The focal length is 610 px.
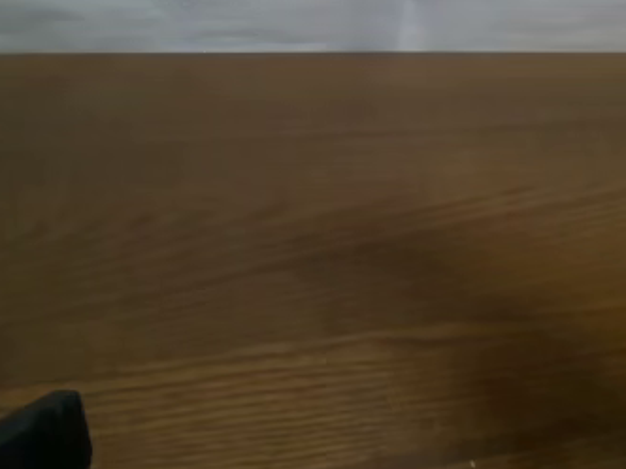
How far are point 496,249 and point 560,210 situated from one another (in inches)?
3.12

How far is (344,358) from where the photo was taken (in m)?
0.323

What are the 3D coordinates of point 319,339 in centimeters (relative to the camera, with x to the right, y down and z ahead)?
(0.5, 5.6, 33.1)

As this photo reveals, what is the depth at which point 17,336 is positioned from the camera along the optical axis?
1.065 ft

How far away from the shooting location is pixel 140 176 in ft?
1.445

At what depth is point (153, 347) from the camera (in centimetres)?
32.4

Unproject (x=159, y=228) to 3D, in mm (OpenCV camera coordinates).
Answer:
(-95, -4, 397)

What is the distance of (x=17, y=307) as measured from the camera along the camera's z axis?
339 millimetres

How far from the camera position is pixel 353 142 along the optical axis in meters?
0.496

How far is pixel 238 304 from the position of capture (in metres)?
0.349

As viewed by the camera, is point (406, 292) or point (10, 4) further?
point (10, 4)

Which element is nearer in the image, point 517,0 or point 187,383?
point 187,383

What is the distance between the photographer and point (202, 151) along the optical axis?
47.1 centimetres

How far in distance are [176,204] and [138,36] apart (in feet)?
0.835

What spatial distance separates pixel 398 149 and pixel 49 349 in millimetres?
293

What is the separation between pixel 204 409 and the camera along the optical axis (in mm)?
295

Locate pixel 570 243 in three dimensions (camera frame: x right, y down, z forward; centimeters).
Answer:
(17.9, 0.7, 40.9)

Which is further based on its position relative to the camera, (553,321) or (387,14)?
(387,14)

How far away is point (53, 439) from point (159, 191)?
1.129ft

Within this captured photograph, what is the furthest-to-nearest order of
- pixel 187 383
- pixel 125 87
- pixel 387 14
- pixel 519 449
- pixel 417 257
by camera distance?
pixel 387 14 → pixel 125 87 → pixel 417 257 → pixel 187 383 → pixel 519 449

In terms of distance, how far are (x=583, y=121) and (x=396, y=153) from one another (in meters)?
0.207

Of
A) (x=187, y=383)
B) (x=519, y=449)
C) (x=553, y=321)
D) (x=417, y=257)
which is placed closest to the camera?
(x=519, y=449)

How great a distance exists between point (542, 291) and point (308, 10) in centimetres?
38.1
